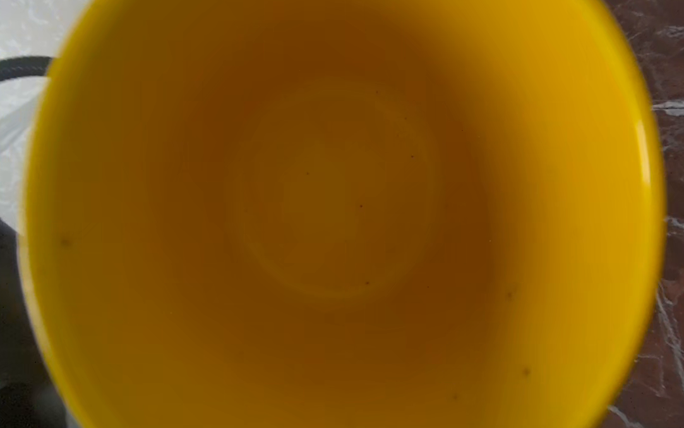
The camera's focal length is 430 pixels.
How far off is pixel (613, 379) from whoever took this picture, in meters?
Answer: 0.055 m
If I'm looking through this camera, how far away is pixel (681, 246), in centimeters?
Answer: 31.5 cm
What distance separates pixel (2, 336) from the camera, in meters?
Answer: 0.200 m
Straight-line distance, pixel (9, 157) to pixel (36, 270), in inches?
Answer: 23.5 in
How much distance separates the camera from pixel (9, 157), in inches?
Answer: 21.0 in
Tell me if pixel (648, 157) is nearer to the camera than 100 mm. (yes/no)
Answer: yes
